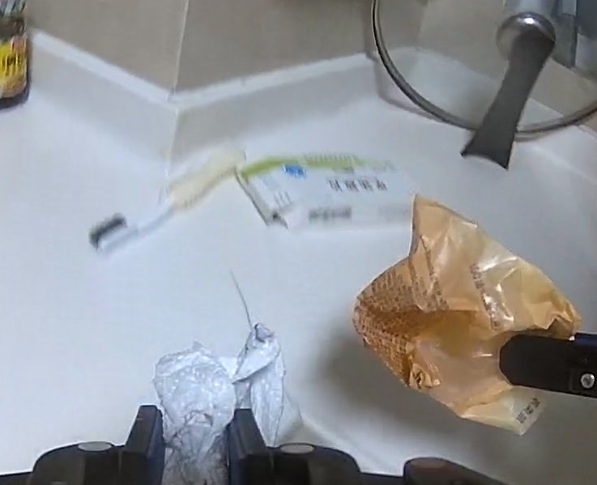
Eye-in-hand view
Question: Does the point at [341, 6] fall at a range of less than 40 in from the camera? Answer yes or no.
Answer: yes

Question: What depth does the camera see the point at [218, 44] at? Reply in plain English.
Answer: Looks like 17.9 in.

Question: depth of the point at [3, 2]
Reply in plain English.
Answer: Its depth is about 17.4 in.

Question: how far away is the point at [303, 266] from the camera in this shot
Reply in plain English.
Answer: About 15.8 in.

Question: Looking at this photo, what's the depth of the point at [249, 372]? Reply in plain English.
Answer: Approximately 6.3 in.

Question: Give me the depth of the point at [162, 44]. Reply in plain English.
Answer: Looks like 16.9 in.

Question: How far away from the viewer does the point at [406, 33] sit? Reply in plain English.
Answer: I'd say 29.2 in.

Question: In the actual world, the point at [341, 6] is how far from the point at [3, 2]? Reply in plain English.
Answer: roughly 12.7 in

